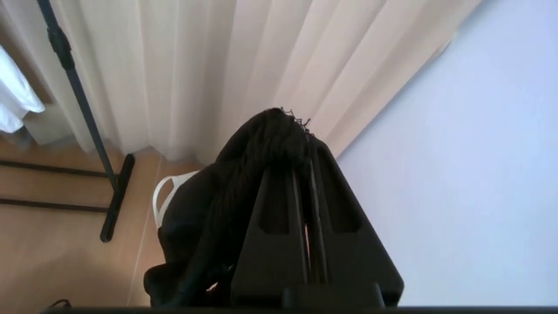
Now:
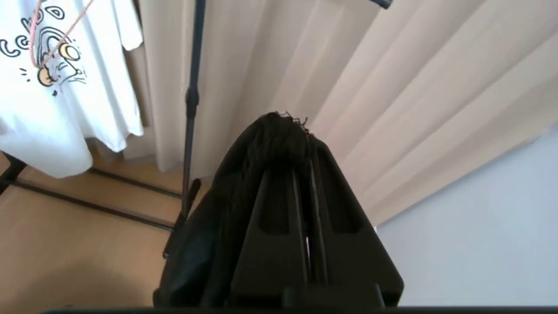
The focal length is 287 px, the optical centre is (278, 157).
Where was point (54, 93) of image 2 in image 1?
out of view
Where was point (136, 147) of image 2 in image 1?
[48, 130]
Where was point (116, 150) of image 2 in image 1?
[10, 131]
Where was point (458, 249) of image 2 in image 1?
[394, 173]
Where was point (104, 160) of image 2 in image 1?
[15, 151]
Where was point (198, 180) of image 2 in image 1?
[130, 156]
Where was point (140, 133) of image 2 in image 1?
[40, 108]
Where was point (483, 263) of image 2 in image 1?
[415, 180]
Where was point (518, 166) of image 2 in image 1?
[436, 77]
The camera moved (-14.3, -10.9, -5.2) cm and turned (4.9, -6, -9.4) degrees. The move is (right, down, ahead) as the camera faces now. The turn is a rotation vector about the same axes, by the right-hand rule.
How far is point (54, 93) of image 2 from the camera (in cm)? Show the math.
In image 1: out of view, so can't triangulate
Depth by eye ≈ 75.4 cm
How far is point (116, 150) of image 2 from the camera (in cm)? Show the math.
In image 1: (10, 131)
Lens distortion: small
With the camera's turn undone = (10, 131) rotated by (-4.9, 6, 9.4) degrees = (68, 120)
Disparity in x = 68 - 116 = -48 px
Pixels from centre = 68 - 278 = -210 px
Depth = (focal length * move right - pixels from centre * move ahead) / disparity = (287 * (-14.3) - (-210) * (-5.2)) / (-48) = (-4104.1 - 1092) / (-48) = -5196.1 / (-48) = 108.3 cm
